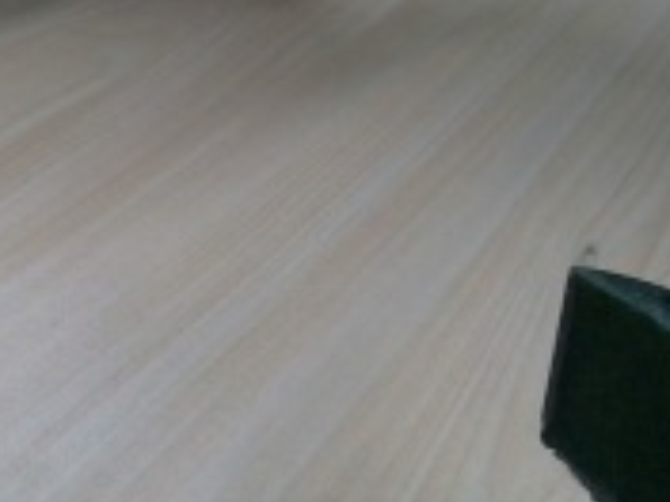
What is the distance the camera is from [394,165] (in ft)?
0.855

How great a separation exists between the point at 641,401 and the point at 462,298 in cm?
14.1

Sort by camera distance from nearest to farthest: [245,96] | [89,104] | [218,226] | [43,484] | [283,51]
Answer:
[43,484], [218,226], [89,104], [245,96], [283,51]

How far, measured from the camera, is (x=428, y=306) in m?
0.223

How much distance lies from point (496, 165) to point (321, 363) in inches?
4.16

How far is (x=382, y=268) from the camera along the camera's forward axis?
22.8cm

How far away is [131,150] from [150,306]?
5.8 cm

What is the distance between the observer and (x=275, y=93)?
27.1 cm

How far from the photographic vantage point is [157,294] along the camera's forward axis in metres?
0.200

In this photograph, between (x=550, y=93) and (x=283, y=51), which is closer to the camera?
(x=283, y=51)

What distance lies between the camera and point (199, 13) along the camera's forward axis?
29.4 cm

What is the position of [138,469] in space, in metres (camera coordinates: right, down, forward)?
(-0.040, 0.045, 0.166)

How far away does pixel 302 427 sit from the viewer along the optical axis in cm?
18.6

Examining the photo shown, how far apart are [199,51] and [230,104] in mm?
30

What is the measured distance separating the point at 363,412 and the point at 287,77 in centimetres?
12.9

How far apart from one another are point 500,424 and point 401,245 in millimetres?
57

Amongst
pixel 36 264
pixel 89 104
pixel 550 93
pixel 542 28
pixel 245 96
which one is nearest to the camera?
pixel 36 264

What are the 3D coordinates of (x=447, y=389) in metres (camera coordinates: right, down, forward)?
(0.025, 0.033, 0.206)

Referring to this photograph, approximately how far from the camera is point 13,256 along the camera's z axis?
195 millimetres

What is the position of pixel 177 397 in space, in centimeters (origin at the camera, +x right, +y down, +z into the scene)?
(-3.5, 3.3, 18.1)

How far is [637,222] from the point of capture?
0.896 ft

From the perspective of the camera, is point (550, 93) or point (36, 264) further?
point (550, 93)

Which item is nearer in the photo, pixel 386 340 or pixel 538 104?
pixel 386 340
